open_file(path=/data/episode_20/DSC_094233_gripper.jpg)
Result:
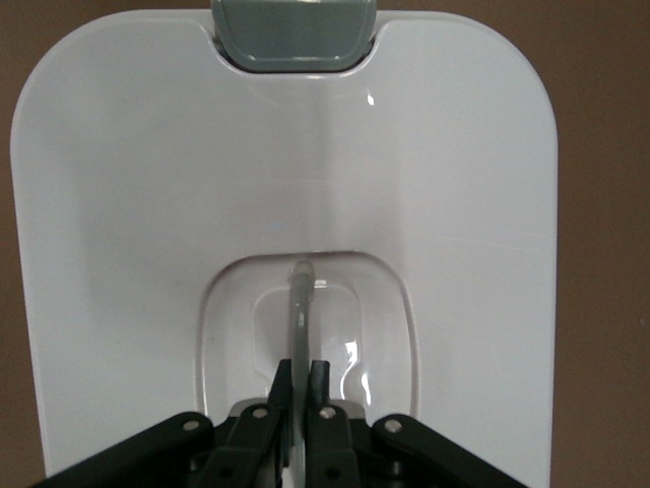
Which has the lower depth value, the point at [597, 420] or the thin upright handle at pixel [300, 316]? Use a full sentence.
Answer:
Of the point at [597, 420] and the thin upright handle at pixel [300, 316], the one in front from the camera's view is the thin upright handle at pixel [300, 316].
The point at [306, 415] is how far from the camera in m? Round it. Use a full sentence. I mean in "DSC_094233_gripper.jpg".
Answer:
The z-distance from the camera to the point at [306, 415] is 0.13m.
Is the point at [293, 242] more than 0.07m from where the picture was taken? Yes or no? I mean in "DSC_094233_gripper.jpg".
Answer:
yes
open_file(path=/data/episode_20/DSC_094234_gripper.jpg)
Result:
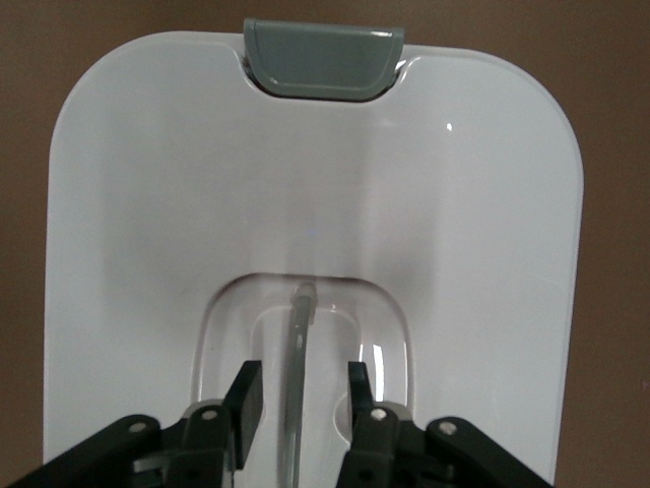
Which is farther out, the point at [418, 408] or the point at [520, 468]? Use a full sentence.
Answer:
Of the two, the point at [418, 408] and the point at [520, 468], the farther is the point at [418, 408].
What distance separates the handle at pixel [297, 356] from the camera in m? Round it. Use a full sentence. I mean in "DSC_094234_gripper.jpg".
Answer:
The handle at pixel [297, 356] has a depth from the camera of 0.17m.
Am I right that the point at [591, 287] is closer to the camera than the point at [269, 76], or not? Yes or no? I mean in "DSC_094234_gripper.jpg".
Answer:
no
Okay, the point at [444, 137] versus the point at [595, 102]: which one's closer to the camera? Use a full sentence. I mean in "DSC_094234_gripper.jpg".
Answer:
When the point at [444, 137] and the point at [595, 102] are compared by distance to the camera, the closer is the point at [444, 137].
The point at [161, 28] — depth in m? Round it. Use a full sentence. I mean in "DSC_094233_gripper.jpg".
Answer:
The estimated depth of the point at [161, 28] from the camera is 0.16m.
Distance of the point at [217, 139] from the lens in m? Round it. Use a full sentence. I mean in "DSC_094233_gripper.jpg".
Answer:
Looking through the camera, the point at [217, 139] is about 0.16m away.
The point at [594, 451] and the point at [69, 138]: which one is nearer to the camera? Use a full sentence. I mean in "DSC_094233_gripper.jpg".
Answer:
In the comparison between the point at [594, 451] and the point at [69, 138], the closer to the camera is the point at [69, 138].
